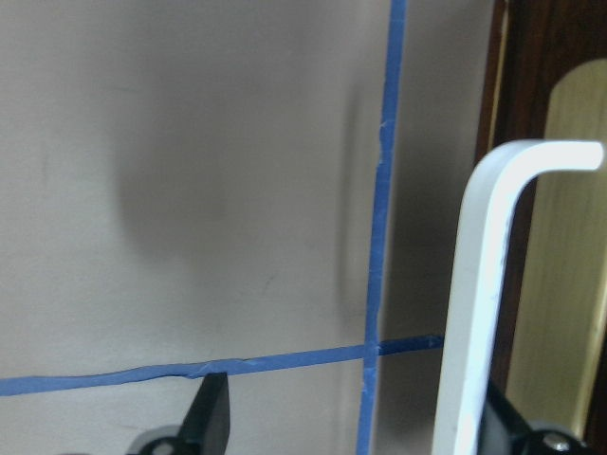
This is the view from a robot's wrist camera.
> So which is further, the white handle at (475, 283) or the point at (193, 117)?
the point at (193, 117)
> So which is further, the point at (582, 341) or the point at (338, 302)?
the point at (338, 302)
> So which is further, the point at (392, 302) or the point at (80, 19)?
the point at (392, 302)
> So which is further, the point at (70, 245) or the point at (374, 398)?
the point at (374, 398)
> Compute the norm of the vector from the point at (70, 245) to the white handle at (475, 283). Roughly is fine.
approximately 20 centimetres
> What's the straight distance from the point at (392, 302) over to the point at (374, 398)? Roughly is fine.
approximately 7 centimetres
> The point at (582, 341) from the point at (338, 302), distance? Roughly is fine.
approximately 15 centimetres
